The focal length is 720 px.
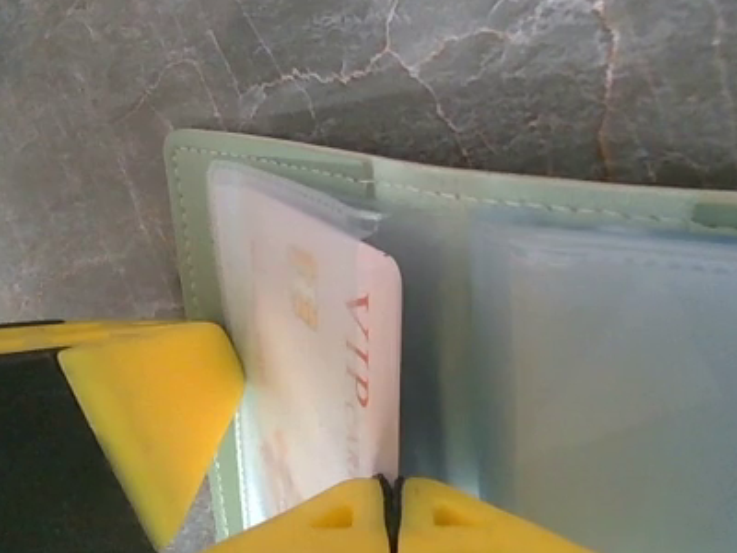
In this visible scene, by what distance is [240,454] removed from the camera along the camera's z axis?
0.508ft

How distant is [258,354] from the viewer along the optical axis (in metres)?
0.13

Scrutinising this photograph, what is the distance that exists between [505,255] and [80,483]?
7.3 centimetres

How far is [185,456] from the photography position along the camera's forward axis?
0.410 ft

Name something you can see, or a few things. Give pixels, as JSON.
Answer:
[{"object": "clear sleeve", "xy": [686, 419]}]

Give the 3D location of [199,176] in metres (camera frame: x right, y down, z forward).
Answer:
(-0.032, -0.019, 0.138)

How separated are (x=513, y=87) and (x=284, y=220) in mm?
43

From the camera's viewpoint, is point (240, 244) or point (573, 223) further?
point (240, 244)

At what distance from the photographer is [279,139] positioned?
124mm

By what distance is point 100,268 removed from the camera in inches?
6.80

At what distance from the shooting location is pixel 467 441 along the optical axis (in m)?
0.11

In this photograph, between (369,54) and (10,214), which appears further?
(10,214)

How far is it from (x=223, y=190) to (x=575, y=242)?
66 mm

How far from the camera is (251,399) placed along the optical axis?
142 mm

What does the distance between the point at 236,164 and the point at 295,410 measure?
0.04m

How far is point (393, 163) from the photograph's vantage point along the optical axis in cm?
11.0

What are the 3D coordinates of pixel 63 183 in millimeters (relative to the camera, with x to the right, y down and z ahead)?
(-72, -22, 172)
